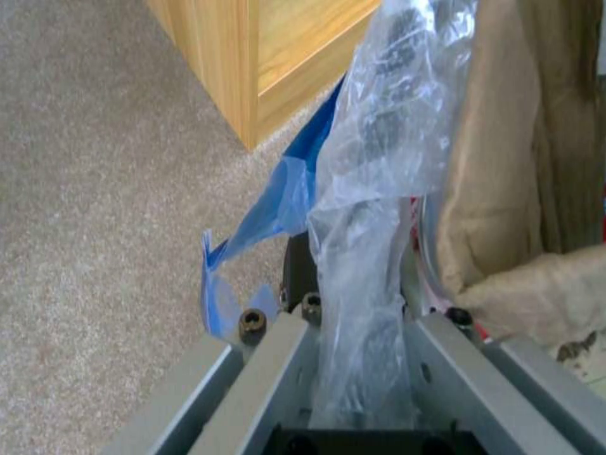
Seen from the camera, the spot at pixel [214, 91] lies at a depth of 50.2cm.
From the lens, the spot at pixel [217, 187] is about 47.9cm away.
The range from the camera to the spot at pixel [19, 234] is 41.3cm.
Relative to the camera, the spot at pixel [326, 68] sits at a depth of 53.4cm.
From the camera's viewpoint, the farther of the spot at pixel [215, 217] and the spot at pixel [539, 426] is the spot at pixel [215, 217].
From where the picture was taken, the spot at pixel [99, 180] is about 45.4cm away.
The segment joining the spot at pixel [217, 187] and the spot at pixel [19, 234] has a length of 26.5cm.
